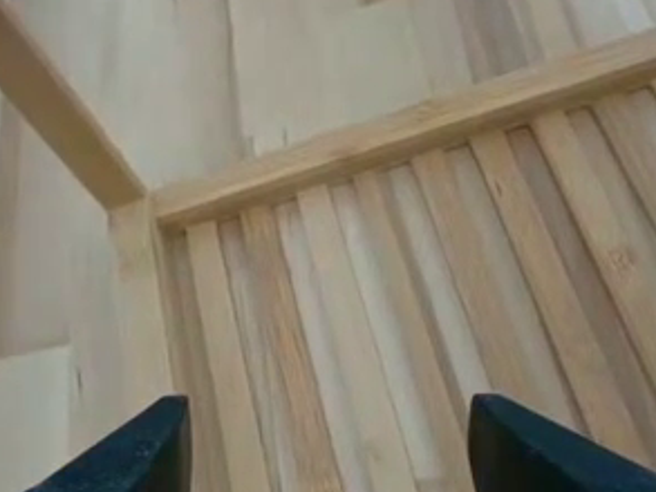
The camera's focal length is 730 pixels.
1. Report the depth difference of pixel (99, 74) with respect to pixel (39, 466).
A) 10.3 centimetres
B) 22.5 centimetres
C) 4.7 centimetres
A
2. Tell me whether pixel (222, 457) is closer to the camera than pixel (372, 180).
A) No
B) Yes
B
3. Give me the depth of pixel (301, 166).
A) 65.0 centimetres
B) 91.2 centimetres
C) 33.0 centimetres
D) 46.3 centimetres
C
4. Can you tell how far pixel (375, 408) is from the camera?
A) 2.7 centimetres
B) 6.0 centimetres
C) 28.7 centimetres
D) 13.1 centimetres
C
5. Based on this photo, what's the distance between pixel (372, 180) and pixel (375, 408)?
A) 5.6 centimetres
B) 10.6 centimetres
B
